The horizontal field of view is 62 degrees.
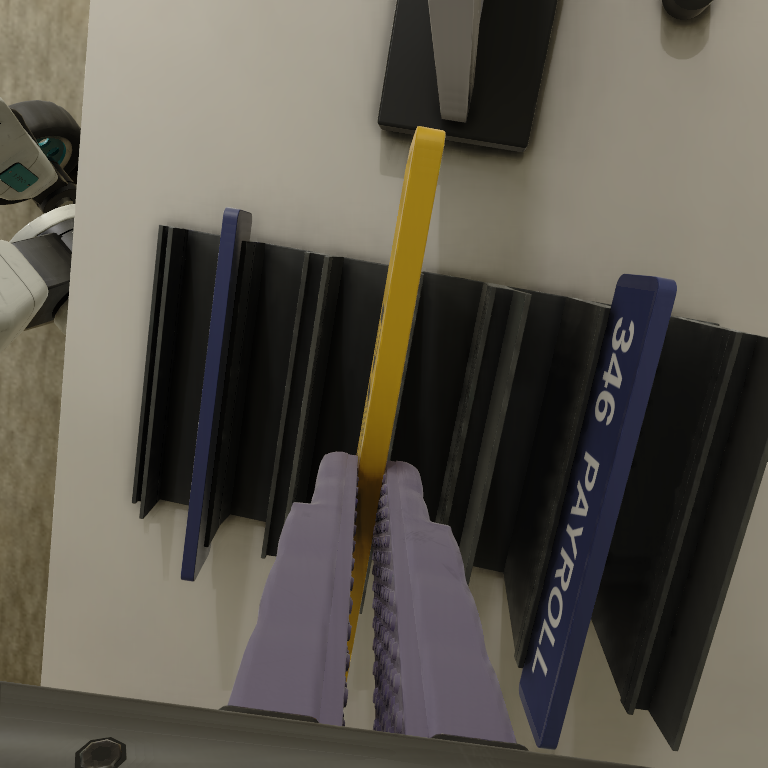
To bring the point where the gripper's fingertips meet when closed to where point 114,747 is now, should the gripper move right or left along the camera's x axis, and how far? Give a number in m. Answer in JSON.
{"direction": "left", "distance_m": 0.021}

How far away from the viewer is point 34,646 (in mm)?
1385

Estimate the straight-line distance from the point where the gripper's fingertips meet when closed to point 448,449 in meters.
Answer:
0.223

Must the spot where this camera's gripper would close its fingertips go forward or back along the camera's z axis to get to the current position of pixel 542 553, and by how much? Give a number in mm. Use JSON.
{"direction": "forward", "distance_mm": 117}

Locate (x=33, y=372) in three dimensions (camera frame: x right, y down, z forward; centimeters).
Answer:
(-69.8, -2.3, 126.8)

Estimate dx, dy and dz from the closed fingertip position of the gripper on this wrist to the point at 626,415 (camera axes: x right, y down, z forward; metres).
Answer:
(0.107, -0.022, 0.059)

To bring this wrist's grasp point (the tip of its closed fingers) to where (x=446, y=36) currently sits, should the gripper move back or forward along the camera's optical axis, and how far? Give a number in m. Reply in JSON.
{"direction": "forward", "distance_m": 0.030}

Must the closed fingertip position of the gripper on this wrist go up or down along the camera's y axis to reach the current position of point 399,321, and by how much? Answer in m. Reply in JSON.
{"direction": "up", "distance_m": 0.053}

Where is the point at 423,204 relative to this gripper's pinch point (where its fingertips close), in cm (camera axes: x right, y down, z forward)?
(1.7, -8.4, -3.0)

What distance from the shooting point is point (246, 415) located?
0.434 meters

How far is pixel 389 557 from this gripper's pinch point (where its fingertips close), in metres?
0.064

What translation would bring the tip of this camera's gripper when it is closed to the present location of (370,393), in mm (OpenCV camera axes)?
(2, -32, -16)

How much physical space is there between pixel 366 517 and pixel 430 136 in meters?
0.112

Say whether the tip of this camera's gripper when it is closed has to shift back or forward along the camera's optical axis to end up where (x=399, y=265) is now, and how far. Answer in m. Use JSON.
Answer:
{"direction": "back", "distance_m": 0.026}

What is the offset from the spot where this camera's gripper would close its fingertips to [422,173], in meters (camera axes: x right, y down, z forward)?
(0.016, -0.092, -0.031)

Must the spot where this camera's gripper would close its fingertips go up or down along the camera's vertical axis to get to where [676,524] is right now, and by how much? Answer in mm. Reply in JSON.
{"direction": "down", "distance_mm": 30}

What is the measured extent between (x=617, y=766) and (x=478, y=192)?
1.186 feet

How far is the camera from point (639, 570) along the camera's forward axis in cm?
32.9

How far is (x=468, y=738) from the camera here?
0.284 ft
